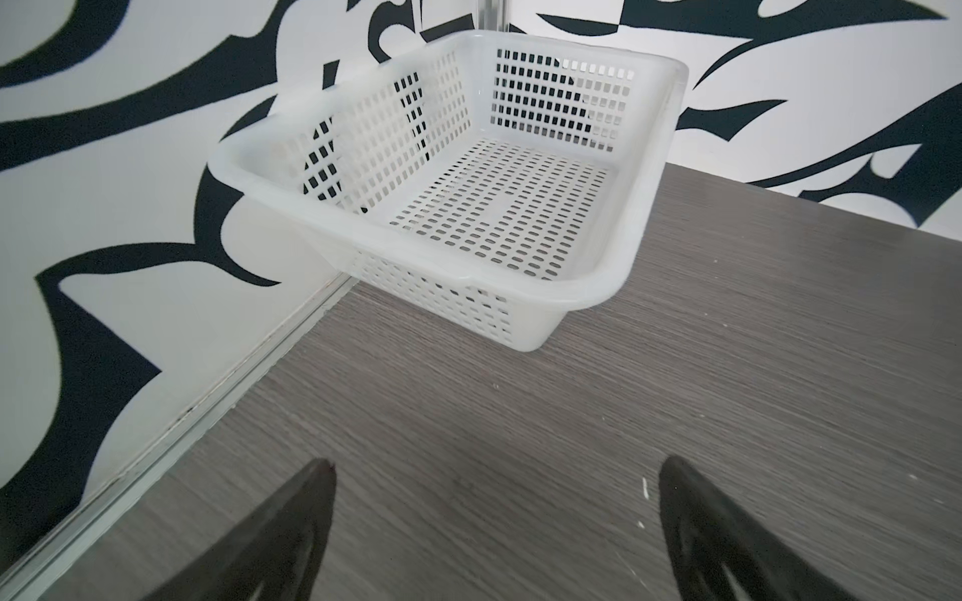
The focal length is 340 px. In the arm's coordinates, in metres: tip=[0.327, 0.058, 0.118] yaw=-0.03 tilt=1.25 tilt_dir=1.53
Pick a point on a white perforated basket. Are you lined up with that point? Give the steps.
White perforated basket: pixel (599, 291)
Spot straight below the gripper: (478, 557)
Gap right in the picture ≈ 0.047 m
Gap up in the picture ≈ 0.069 m
Picture right, in the arm's axes = (cos(yaw), sin(yaw)) = (cos(-0.03), sin(-0.03)) = (1.000, -0.030)
Picture up, in the arm's axes = (-sin(yaw), cos(yaw)) = (0.030, 1.000)
Move = gap right * picture right + gap up * picture up = 0.047 * (1.000, -0.030) + 0.069 * (0.030, 1.000) = (0.049, 0.068) m
Goal = tip + move = (0.327, 0.058) + (0.049, 0.068) = (0.376, 0.126) m
Distance to move = sqrt(0.049^2 + 0.068^2) = 0.084 m
Lined up (within 0.02 m)? 0.084 >= 0.02, so no
